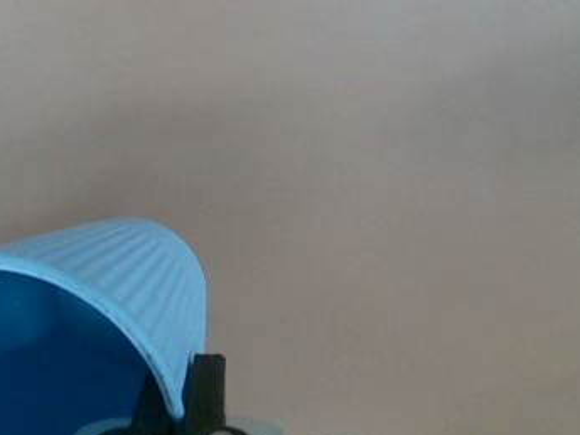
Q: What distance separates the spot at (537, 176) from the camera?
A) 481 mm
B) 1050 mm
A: A)
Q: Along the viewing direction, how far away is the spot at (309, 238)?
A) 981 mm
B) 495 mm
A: B)
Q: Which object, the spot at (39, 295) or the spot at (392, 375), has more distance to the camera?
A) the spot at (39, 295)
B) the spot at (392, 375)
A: B)
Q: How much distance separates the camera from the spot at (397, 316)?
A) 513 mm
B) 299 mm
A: A)
